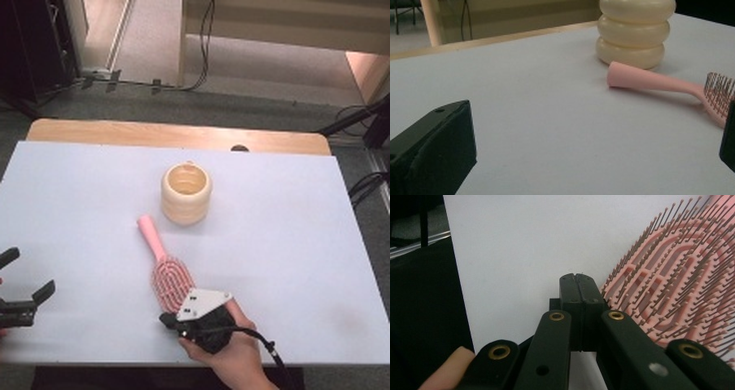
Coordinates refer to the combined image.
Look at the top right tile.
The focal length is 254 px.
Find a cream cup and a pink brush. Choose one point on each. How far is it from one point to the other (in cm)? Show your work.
Cream cup: pixel (636, 27), depth: about 32.6 cm
Pink brush: pixel (695, 90), depth: about 27.3 cm
Difference in the image plane: about 9.8 cm
Depth difference = 32.6 - 27.3 = 5.3 cm
Straight-line distance = sqrt(difference in the image plane^2 + depth difference^2) = sqrt(9.8^2 + 5.3^2) = 11.1 cm
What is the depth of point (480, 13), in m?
1.499
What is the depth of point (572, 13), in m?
1.827
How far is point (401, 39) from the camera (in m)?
2.491
